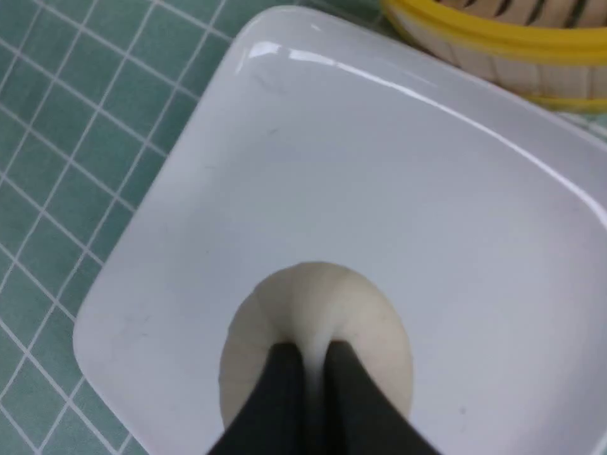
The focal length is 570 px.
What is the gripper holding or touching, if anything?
A round, cream-colored object
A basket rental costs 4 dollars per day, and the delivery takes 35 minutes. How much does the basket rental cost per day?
The basket rental costs 4 dollars per day.
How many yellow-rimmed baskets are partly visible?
One
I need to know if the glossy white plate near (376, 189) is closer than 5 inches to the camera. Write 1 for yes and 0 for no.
0
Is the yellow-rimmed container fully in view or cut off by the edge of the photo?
It is cut off by the edge of the photo.
